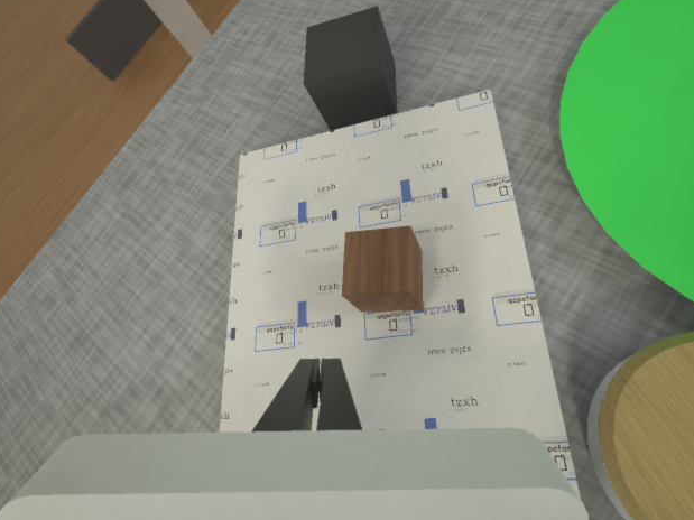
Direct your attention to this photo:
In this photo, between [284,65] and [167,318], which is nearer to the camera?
[167,318]

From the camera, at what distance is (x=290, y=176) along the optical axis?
26.6 cm

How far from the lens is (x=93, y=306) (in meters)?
0.313

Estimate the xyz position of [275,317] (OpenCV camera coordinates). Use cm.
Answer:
(-3.9, 3.2, 23.4)

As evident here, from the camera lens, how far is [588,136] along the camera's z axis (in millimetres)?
222

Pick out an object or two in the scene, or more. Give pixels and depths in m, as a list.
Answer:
- book (465,278): 0.208 m
- block (382,270): 0.189 m

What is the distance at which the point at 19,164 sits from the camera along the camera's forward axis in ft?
6.934

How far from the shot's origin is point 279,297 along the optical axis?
0.780ft

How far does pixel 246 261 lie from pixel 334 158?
0.082 m

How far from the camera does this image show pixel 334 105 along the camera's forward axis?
27.4cm

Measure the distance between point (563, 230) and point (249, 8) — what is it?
1.081 feet

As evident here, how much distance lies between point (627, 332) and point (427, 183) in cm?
11.8

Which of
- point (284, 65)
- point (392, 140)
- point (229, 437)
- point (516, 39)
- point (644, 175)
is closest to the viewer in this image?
point (229, 437)

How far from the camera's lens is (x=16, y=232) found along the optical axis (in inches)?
75.69

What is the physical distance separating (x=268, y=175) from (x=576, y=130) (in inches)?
6.97

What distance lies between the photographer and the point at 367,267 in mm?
192

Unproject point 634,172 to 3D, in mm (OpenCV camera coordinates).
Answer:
(141, -43, 212)

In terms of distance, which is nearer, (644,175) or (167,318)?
(644,175)
